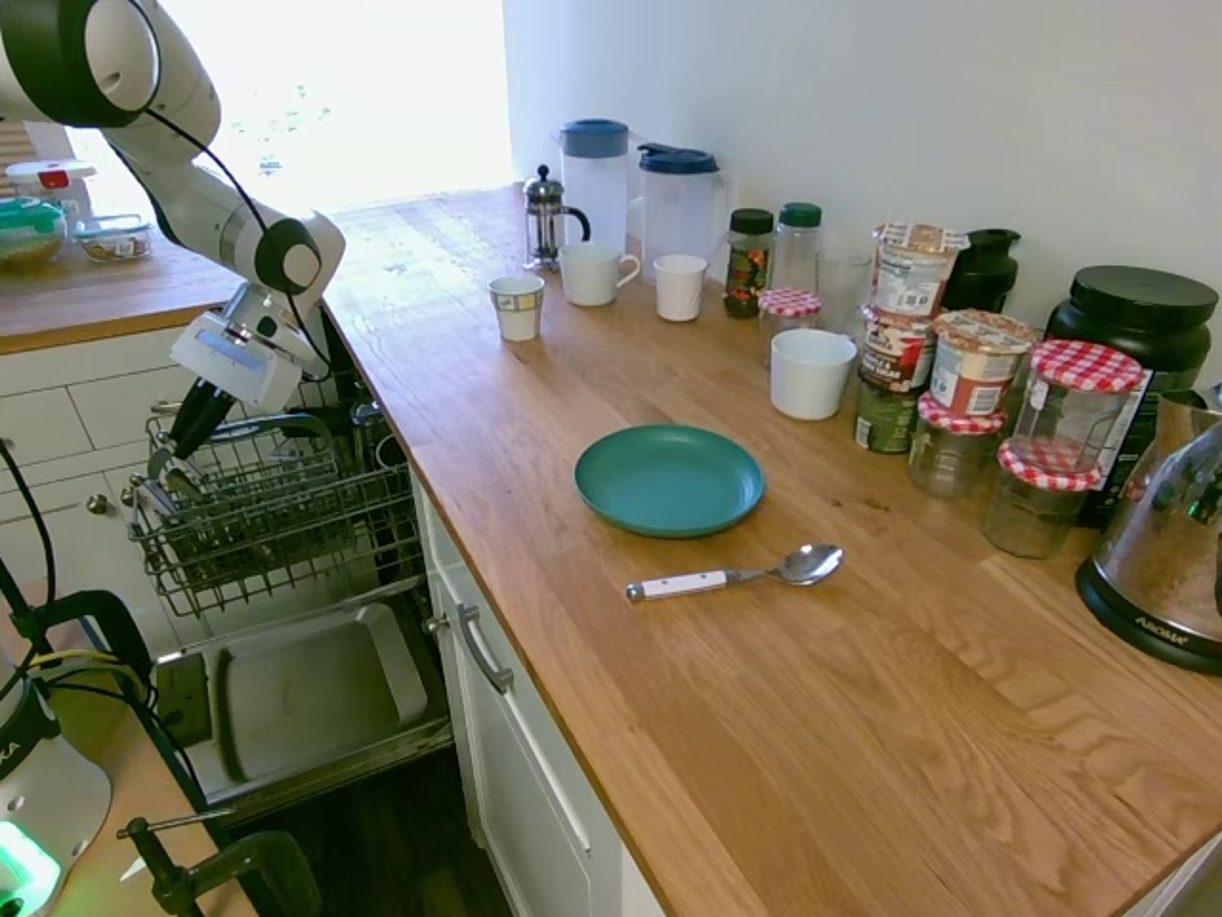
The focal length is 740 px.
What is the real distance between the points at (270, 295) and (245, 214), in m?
0.110
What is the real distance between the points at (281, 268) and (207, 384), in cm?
19.9
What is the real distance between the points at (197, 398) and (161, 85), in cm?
49.6
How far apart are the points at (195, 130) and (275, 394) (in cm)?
32.9
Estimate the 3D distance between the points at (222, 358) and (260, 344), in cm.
7.2
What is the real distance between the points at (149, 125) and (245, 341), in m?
0.339
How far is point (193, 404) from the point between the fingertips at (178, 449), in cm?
6.1
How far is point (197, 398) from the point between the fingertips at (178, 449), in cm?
6.9
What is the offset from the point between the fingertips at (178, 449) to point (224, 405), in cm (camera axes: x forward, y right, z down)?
0.0, 5.8, -5.5
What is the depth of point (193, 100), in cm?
63.6
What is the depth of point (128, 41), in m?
0.480
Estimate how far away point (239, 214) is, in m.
0.840
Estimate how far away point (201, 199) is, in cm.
84.5
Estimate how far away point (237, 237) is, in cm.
83.8
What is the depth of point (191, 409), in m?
0.936
